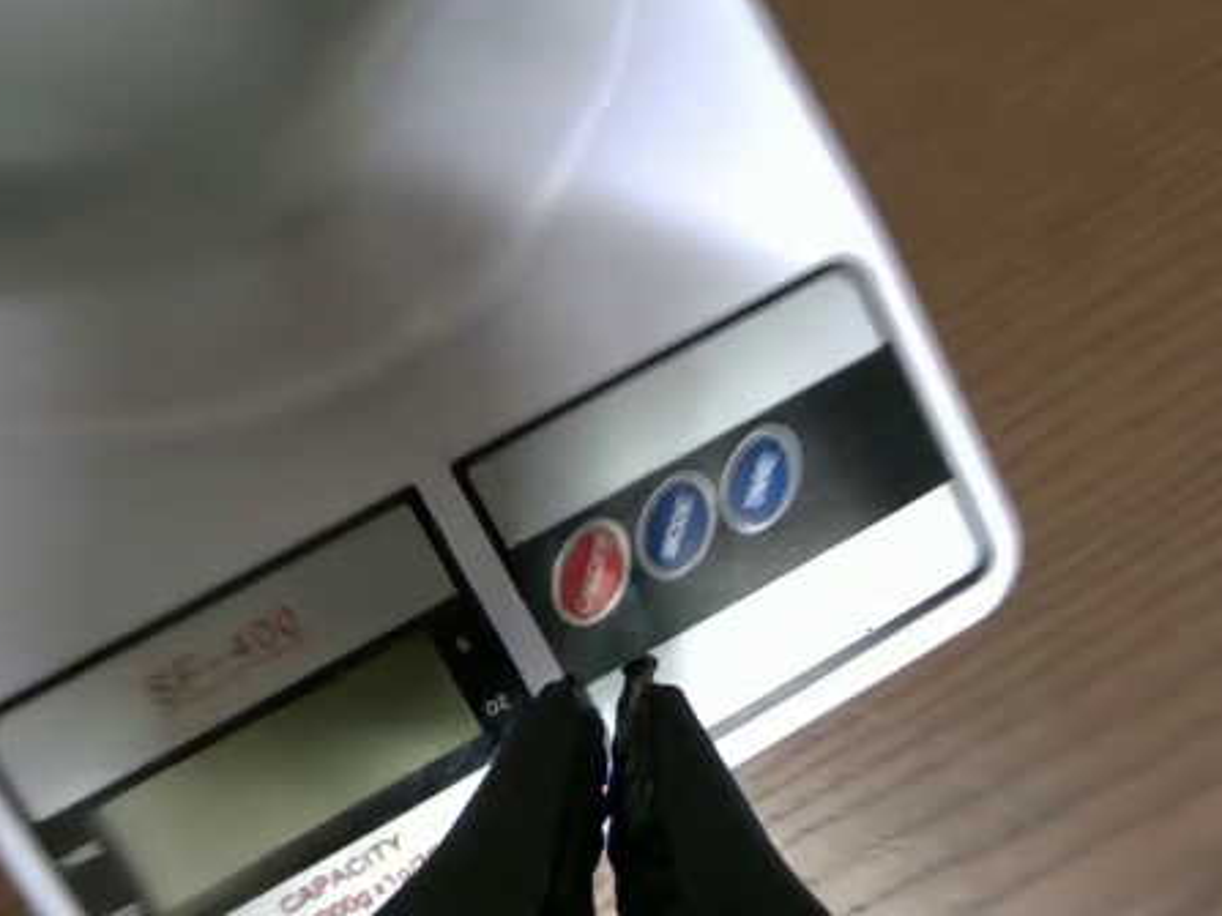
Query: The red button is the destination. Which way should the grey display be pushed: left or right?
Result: Right
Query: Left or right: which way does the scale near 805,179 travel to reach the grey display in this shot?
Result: Left
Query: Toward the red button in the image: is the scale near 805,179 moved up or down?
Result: Down
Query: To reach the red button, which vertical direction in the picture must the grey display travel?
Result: Up
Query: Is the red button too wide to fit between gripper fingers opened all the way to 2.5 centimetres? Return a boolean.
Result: False
